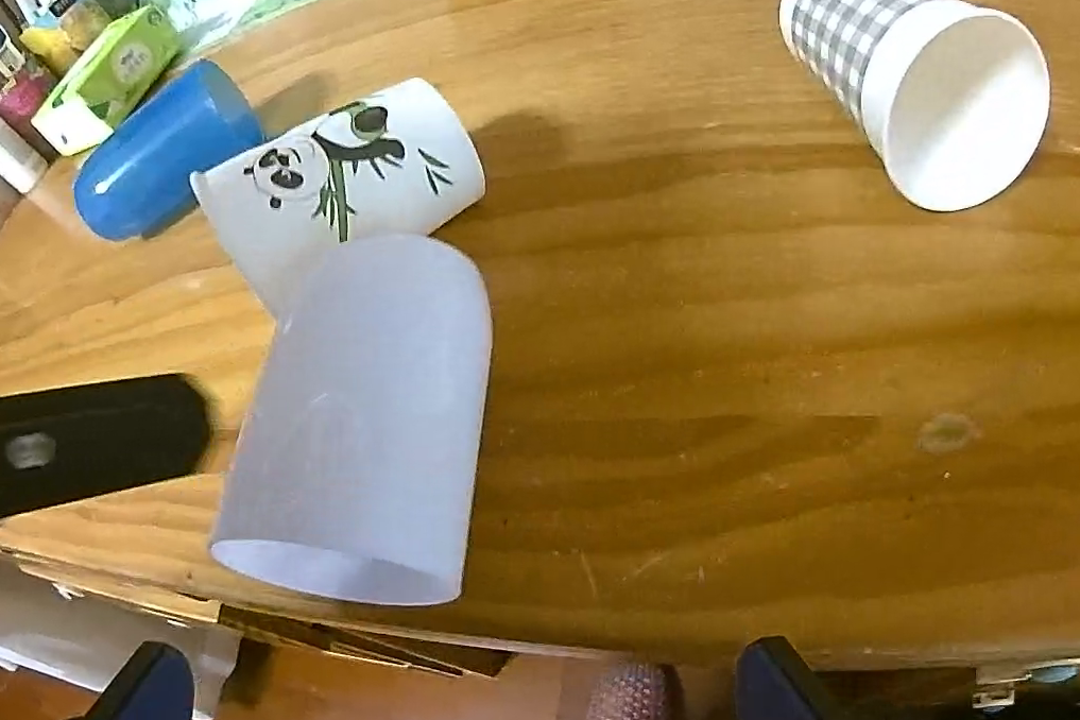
The true length of the white plastic cup at <347, 499>, not its pixel size, is 9.7 centimeters.
To grasp the white plastic cup at <347, 499>, the gripper must open about 5.3 centimeters.
